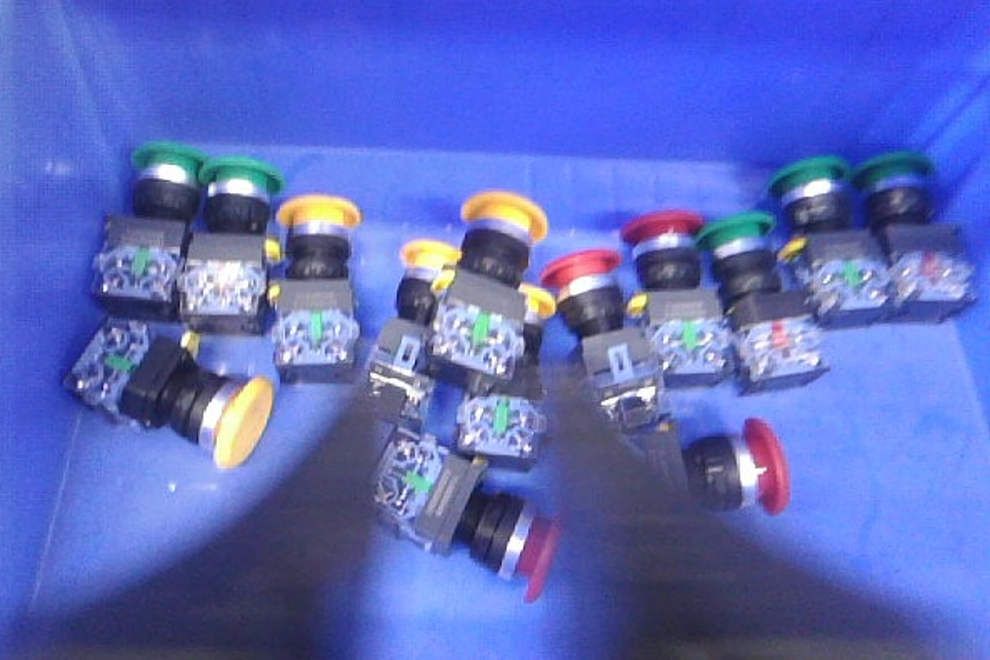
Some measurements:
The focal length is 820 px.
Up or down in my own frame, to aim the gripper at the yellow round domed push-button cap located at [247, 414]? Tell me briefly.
Go down.
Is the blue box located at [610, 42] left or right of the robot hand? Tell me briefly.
Right, I think.
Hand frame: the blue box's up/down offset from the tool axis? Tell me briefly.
Shift 23 millimeters up to line up.
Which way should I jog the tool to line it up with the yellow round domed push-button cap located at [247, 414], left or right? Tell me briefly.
I'd say left.
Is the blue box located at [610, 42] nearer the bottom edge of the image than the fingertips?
No.
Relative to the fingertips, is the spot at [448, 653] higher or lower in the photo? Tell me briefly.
The spot at [448, 653] is lower in the photo.
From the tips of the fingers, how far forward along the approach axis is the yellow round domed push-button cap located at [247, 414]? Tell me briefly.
184 millimeters ahead.
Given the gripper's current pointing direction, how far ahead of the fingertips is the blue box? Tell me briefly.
Estimated 261 millimeters.
